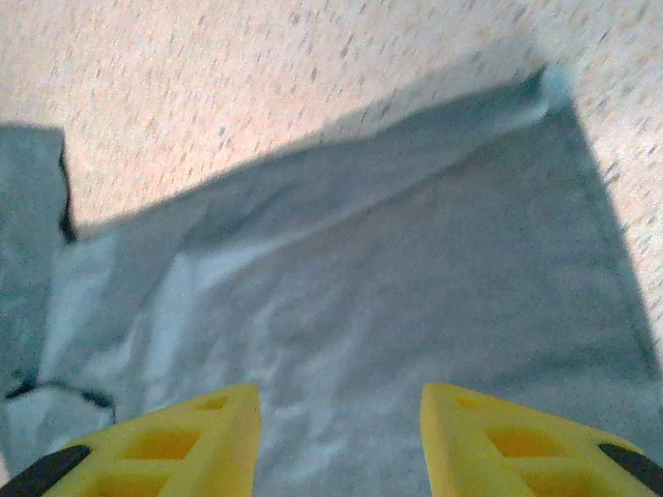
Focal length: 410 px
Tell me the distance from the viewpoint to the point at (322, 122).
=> 217 millimeters
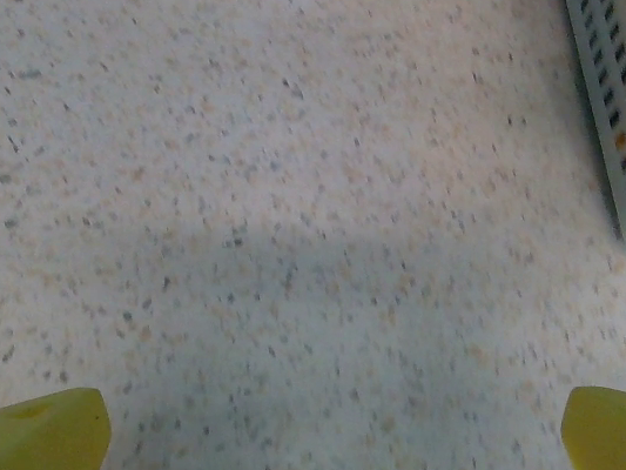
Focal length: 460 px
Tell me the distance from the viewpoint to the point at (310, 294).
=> 159 millimeters
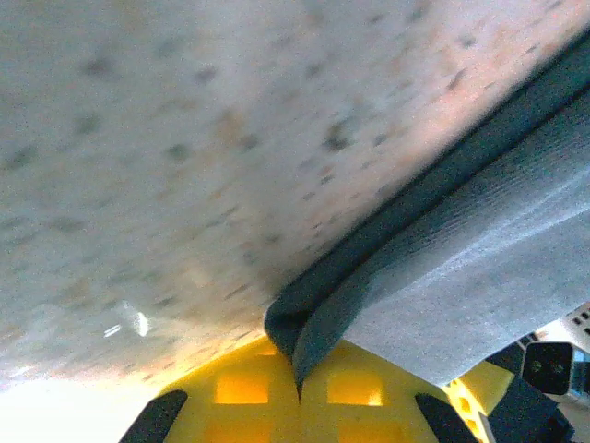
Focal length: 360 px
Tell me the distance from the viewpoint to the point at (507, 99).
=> 70 millimeters
